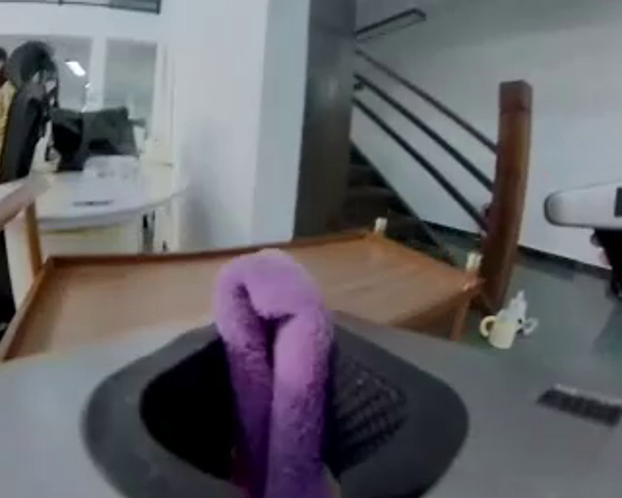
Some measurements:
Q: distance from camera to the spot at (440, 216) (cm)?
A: 303.2 centimetres.
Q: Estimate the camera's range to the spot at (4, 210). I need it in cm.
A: 19.5 centimetres.
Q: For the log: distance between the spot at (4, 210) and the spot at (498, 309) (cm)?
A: 189.6 centimetres.
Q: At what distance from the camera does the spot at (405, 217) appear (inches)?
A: 71.0 inches.
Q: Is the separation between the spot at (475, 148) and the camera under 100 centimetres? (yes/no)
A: No.
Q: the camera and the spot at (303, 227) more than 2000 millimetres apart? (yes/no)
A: No.
